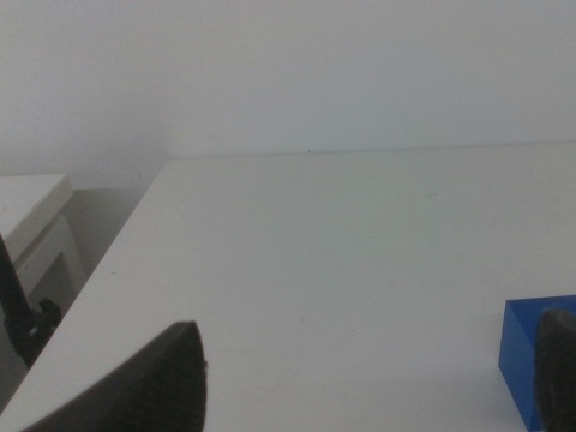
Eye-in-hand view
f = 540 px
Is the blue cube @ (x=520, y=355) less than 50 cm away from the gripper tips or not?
yep
